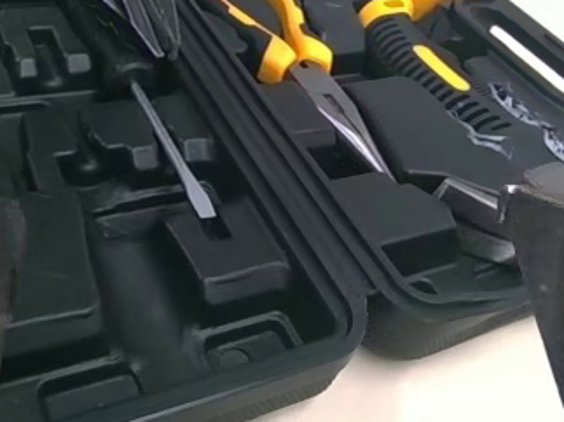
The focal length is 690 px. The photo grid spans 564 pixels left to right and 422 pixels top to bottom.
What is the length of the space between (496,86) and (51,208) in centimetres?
20.1

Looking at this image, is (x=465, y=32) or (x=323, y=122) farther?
(x=465, y=32)

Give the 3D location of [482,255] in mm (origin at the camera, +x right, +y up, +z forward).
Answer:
(67, -14, 240)

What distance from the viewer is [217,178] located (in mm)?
239

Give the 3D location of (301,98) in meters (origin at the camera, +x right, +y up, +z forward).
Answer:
(0.007, 0.044, 0.266)

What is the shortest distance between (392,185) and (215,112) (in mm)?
68

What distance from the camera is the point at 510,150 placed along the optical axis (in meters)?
0.27

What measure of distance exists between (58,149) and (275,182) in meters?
0.07

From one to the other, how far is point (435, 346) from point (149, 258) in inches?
3.54

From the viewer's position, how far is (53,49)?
0.26 meters

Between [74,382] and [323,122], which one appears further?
[323,122]

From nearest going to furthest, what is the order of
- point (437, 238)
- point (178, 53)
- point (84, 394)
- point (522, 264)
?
point (522, 264)
point (84, 394)
point (437, 238)
point (178, 53)

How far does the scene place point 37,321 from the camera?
176mm

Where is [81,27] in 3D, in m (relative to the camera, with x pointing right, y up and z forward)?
(-0.082, 0.075, 0.267)

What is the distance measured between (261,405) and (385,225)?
74 millimetres

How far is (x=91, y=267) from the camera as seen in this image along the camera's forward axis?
0.632 ft

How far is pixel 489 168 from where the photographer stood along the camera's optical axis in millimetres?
261

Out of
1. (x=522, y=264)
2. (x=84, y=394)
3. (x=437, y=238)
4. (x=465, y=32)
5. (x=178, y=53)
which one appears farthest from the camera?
(x=465, y=32)

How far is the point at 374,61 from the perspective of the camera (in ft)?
1.01

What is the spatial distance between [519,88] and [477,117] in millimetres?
42

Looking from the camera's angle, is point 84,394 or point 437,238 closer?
point 84,394

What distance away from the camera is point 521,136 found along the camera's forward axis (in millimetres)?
280

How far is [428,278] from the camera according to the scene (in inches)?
9.01
